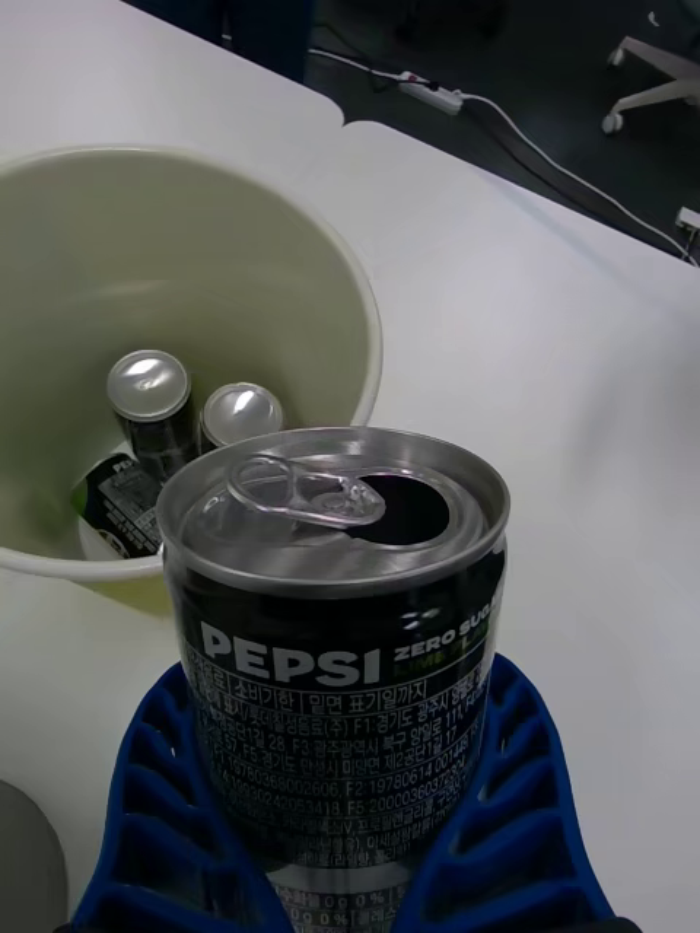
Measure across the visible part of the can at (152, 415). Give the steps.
True size: about 4.1 cm
Opposite edges: (123, 428), (190, 399)
Size in the image = sqrt((190 - 123)^2 + (428 - 399)^2) = 73 px
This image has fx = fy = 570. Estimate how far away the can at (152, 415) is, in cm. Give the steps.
Distance from the camera = focal length * true size / size in the image = 570 * 4.1 / 73 = 32.0 cm
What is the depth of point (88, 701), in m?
0.373
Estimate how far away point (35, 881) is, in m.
0.324
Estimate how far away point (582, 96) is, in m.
2.112
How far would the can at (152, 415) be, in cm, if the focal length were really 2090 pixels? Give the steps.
Distance from the camera = focal length * true size / size in the image = 2090 * 4.1 / 73 = 117.4 cm
